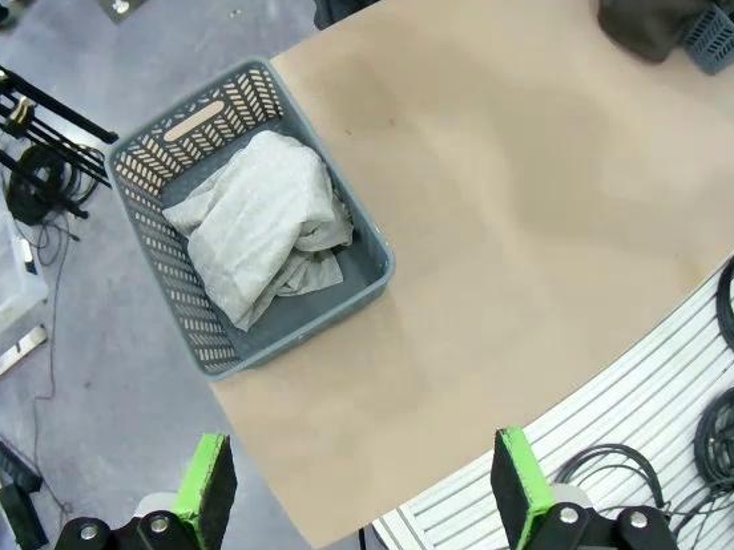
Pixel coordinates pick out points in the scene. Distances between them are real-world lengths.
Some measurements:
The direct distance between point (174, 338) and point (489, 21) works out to 1.32 m.
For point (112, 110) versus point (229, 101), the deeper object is point (112, 110).
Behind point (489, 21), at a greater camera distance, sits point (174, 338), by 0.86 m.
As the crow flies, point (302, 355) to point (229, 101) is 0.32 m.
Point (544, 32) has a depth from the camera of 0.62 m.
